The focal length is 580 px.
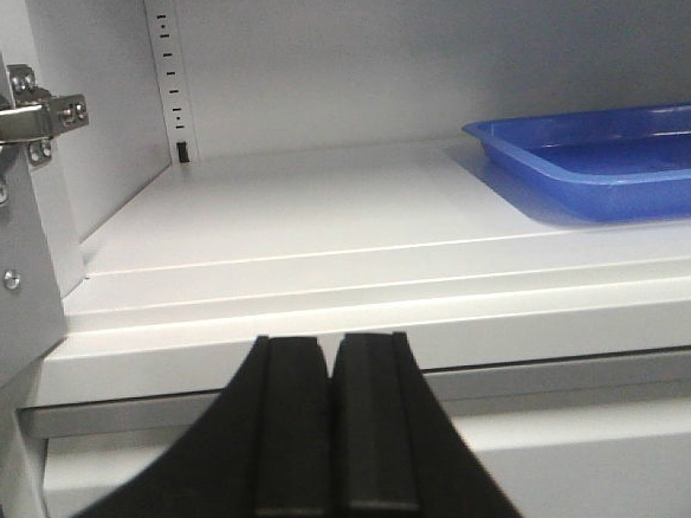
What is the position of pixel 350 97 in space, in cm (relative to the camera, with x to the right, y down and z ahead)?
(0.6, -18.8, 66.6)

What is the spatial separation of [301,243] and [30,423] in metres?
0.176

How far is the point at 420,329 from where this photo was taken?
0.272 m

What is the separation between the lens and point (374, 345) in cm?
11.0

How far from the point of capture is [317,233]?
38.6cm

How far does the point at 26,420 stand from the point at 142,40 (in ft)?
1.439

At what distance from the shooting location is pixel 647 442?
29.8 cm

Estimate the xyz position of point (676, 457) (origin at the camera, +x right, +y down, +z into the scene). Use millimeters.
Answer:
(164, 98, 301)

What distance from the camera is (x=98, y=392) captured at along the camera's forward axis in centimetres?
27.2

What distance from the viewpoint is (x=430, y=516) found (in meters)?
0.069

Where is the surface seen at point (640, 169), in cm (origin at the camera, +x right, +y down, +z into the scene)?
(23.1, -7.0, 46.1)

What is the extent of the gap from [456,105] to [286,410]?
0.636 metres

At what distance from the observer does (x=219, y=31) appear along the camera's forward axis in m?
0.630

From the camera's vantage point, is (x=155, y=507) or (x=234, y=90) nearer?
(x=155, y=507)

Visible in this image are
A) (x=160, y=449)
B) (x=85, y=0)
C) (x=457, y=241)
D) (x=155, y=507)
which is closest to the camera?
(x=155, y=507)

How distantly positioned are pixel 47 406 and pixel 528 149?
0.461m

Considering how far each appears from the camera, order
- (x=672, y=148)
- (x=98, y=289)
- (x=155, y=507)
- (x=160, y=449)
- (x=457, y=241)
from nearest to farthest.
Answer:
(x=155, y=507) < (x=160, y=449) < (x=98, y=289) < (x=457, y=241) < (x=672, y=148)

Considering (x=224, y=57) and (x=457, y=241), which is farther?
(x=224, y=57)

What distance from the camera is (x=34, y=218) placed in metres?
0.258

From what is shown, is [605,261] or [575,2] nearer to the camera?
[605,261]

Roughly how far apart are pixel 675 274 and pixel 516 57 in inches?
17.40

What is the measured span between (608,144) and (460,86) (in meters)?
0.188

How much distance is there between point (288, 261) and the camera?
339 millimetres
